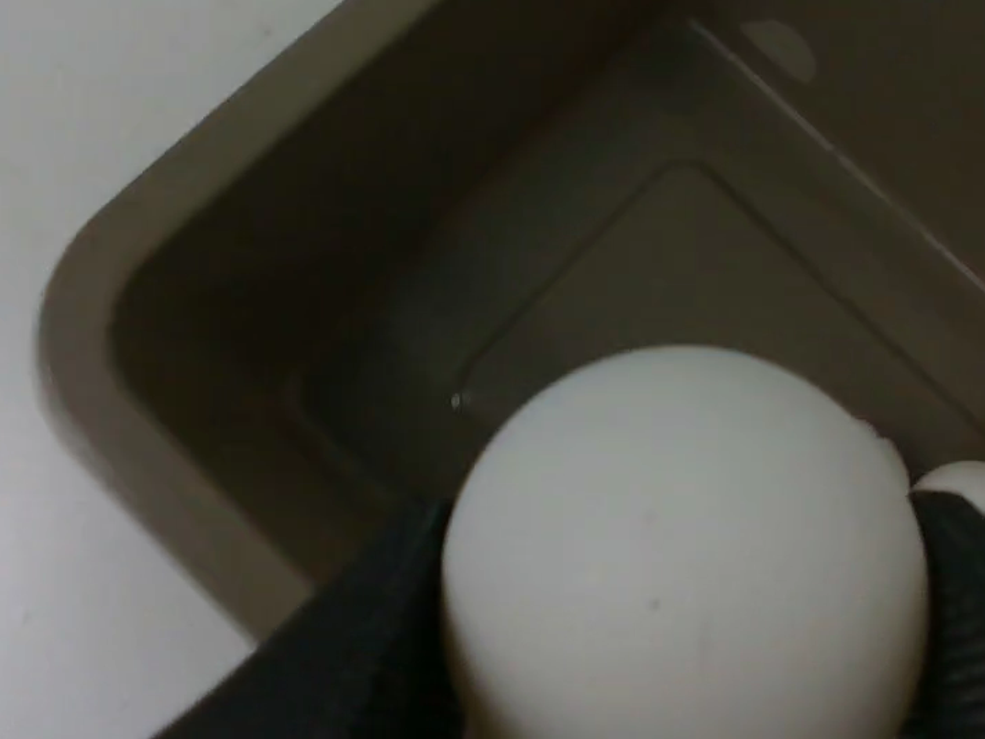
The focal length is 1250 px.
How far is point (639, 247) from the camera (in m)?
0.355
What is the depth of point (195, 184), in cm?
25.2
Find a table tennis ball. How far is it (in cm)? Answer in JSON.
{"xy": [684, 563], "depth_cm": 8.0}
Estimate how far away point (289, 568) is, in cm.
23.5
